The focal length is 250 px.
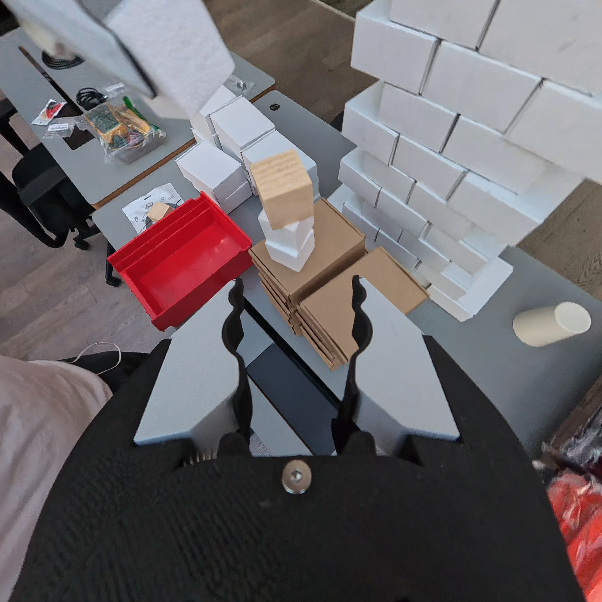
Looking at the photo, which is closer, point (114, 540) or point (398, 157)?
point (114, 540)

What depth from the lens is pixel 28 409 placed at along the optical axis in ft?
0.97

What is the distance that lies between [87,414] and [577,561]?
0.68 m

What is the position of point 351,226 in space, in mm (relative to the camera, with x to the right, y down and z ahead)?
(79, -117, 395)

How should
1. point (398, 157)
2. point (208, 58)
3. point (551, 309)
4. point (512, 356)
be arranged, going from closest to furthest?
1. point (208, 58)
2. point (398, 157)
3. point (551, 309)
4. point (512, 356)

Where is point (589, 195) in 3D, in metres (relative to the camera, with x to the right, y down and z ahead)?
(1.716, -0.628, 1.500)

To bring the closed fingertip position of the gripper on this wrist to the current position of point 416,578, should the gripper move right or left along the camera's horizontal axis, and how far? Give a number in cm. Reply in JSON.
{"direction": "right", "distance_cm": 1.9}

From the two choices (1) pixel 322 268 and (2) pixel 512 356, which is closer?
(1) pixel 322 268

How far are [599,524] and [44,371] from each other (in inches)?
30.43

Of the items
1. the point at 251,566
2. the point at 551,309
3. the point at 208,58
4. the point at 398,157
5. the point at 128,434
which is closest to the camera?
the point at 251,566

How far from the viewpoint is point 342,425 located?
51.4cm

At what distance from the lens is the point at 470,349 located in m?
0.56

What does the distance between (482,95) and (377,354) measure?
336mm

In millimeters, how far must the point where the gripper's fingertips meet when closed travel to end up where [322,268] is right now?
227

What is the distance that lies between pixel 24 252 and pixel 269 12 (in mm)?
2945

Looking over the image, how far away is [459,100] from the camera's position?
0.923ft

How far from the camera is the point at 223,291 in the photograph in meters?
0.12

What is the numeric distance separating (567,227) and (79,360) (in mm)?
2248

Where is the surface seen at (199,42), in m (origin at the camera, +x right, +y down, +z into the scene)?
(-0.061, -0.154, 0.150)

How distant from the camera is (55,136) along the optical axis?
2.909 feet

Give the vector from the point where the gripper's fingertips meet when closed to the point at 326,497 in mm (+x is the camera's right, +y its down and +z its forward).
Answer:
(6, 50, -106)

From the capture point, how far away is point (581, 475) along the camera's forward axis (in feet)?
1.26

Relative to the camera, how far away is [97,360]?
53.6cm

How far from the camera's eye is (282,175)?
9.84 inches

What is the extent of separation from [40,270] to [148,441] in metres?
2.24

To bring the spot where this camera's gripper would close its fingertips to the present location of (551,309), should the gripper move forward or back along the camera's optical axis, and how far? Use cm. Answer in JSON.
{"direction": "forward", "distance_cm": 33.7}
